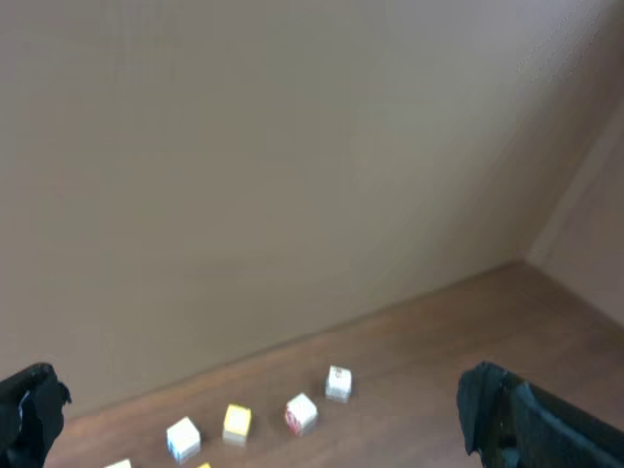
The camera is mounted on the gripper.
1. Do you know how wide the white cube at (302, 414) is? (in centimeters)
4.3
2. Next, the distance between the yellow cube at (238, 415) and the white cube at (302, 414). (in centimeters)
8.3
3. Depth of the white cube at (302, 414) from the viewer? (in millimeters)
547
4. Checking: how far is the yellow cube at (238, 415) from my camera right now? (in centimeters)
53.7
